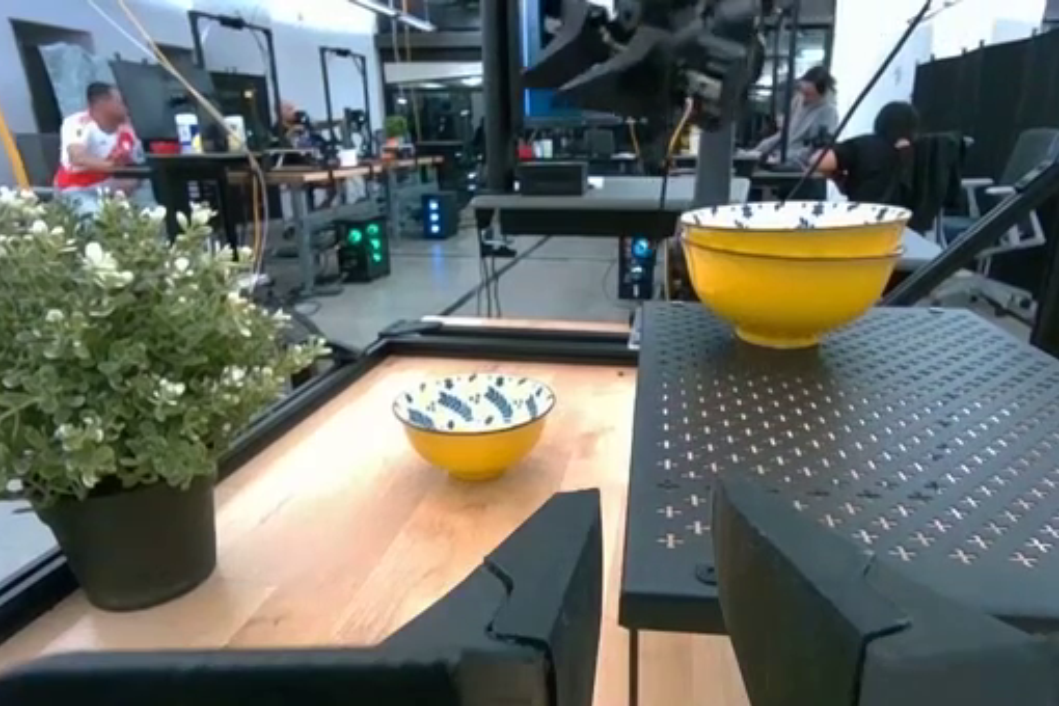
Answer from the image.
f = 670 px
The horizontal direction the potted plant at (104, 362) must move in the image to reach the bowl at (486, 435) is right.
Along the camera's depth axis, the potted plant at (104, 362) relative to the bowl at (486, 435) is closer.
